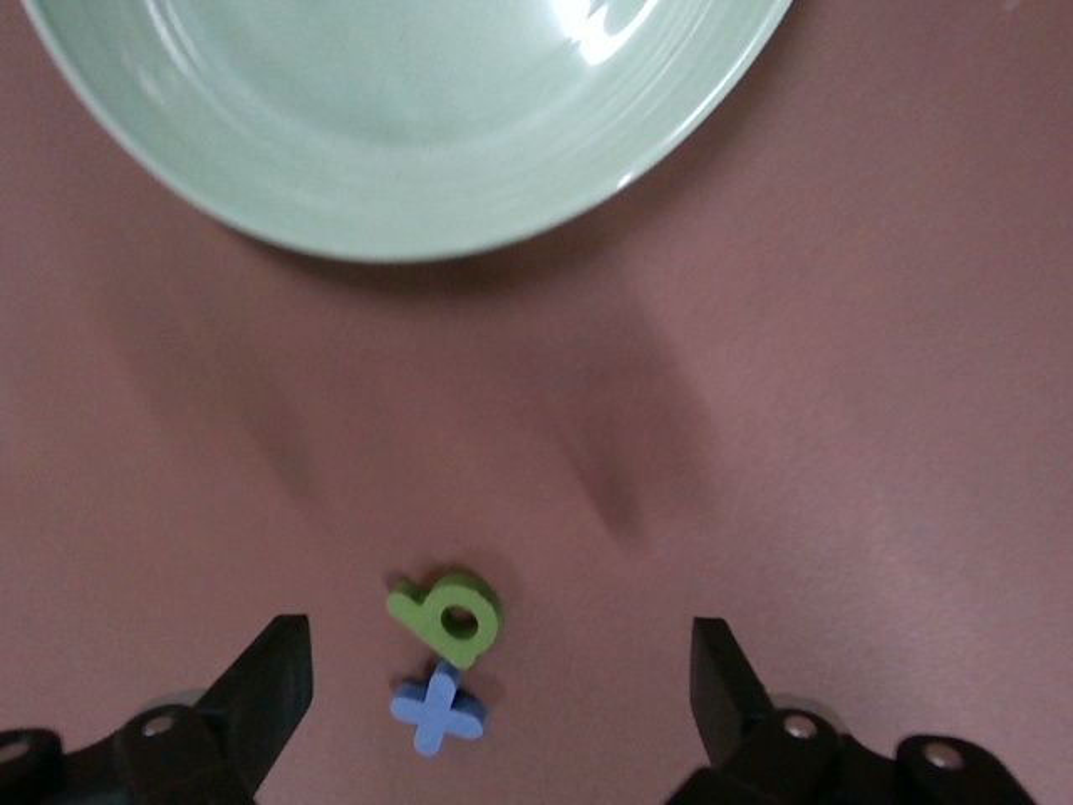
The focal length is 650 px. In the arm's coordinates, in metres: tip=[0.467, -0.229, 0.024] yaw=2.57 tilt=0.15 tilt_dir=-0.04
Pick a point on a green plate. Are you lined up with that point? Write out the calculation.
Green plate: at (359, 129)
Spot straight below the gripper: (521, 598)
Error right in the picture ≈ -0.040 m
Error up in the picture ≈ 0.134 m
Picture right, in the arm's axes = (cos(yaw), sin(yaw)) = (cos(2.57), sin(2.57)) = (-0.841, 0.541)
Picture up, in the arm's axes = (-sin(yaw), cos(yaw)) = (-0.541, -0.841)
Move = error right × picture right + error up × picture up = -0.040 × (-0.841, 0.541) + 0.134 × (-0.541, -0.841) = (-0.039, -0.134) m
New position = tip + move = (0.467, -0.229) + (-0.039, -0.134) = (0.428, -0.363) m
Length of the move = √((-0.039)² + (-0.134)²) = 0.140 m
Lined up (within 0.02 m)? 0.140 ≥ 0.02, so no
